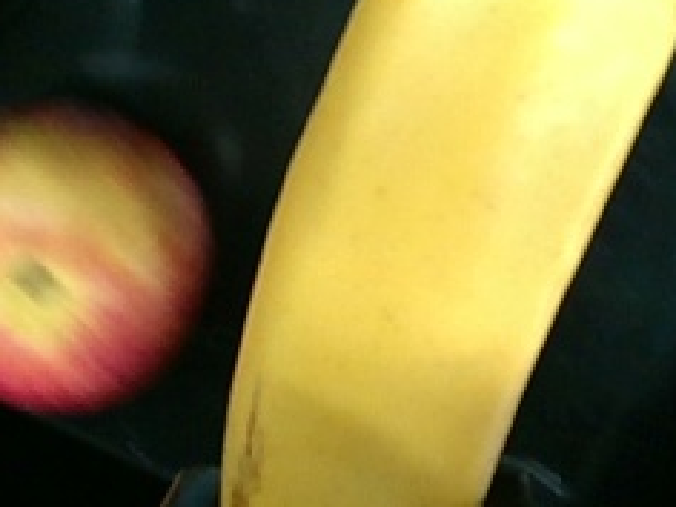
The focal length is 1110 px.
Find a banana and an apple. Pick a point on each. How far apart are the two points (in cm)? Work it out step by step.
Banana: at (514, 27), depth: about 11.5 cm
Apple: at (55, 233), depth: about 27.0 cm
Offset across the image: about 10.3 cm
Depth offset = 27.0 - 11.5 = 15.5 cm
Total distance = sqrt(offset across the image^2 + depth offset^2) = sqrt(10.3^2 + 15.5^2) = 18.6 cm
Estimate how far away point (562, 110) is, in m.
0.12
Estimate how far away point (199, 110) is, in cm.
32.6
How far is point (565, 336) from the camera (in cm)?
34.5
